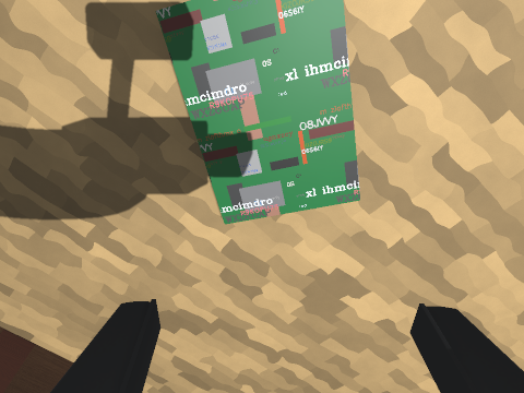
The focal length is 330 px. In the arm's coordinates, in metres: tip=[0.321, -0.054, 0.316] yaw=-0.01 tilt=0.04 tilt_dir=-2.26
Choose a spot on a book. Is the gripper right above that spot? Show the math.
Book: pixel (268, 102)
Spot straight below the gripper: (267, 103)
Gap right in the picture ≈ 0.001 m
Gap up in the picture ≈ 0.001 m
Picture right, in the arm's axes = (cos(yaw), sin(yaw)) = (cos(-0.01), sin(-0.01)) = (1.000, -0.010)
Picture up, in the arm's axes = (-sin(yaw), cos(yaw)) = (0.010, 1.000)
Move = gap right * picture right + gap up * picture up = 0.001 * (1.000, -0.010) + 0.001 * (0.010, 1.000) = (0.001, 0.001) m
New position = tip + move = (0.321, -0.054) + (0.001, 0.001) = (0.322, -0.053) m
Distance to move = sqrt(0.001^2 + 0.001^2) = 0.001 m
Lined up (within 0.02 m)? 0.001 < 0.02, so yes
